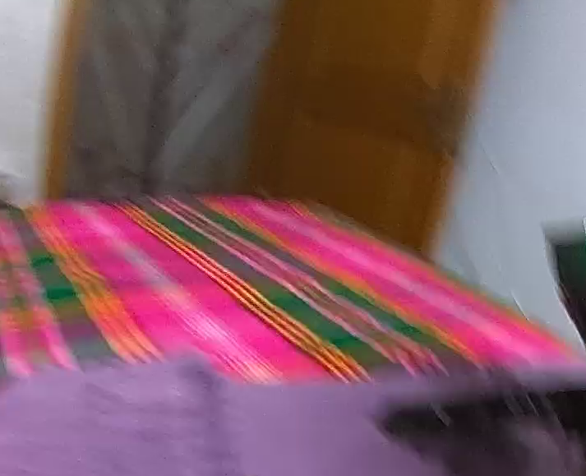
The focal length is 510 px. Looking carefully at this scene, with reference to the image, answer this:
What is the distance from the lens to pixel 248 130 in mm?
2053

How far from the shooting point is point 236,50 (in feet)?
6.244

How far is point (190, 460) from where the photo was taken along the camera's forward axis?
0.712ft

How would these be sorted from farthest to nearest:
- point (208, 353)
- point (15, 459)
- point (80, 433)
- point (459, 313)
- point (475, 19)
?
1. point (475, 19)
2. point (459, 313)
3. point (208, 353)
4. point (80, 433)
5. point (15, 459)

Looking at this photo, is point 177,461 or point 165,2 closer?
point 177,461

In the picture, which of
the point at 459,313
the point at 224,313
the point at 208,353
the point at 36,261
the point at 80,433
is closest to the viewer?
the point at 80,433

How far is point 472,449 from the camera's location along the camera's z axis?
0.880 ft

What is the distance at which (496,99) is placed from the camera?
49.98 inches

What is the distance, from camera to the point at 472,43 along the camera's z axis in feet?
3.573

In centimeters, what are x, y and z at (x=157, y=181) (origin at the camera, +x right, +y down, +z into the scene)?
(-51.5, -23.2, 189.7)

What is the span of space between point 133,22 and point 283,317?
1.577 metres

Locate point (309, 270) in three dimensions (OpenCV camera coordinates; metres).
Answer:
(0.018, 0.035, 0.553)

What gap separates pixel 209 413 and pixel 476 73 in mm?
1078

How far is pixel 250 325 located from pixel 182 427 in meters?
0.167

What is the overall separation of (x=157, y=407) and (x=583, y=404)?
0.212m

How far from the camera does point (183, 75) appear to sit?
181.8 centimetres

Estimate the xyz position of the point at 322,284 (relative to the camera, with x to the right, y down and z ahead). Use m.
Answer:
(0.030, 0.047, 0.516)

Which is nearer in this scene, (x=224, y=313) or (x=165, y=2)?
(x=224, y=313)

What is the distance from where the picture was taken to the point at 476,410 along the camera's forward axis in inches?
9.18

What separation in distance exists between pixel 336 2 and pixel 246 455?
1603 mm

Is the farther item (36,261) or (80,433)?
(36,261)

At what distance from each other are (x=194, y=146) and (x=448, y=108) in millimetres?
1081

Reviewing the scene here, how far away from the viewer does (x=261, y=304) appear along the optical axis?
17.51 inches
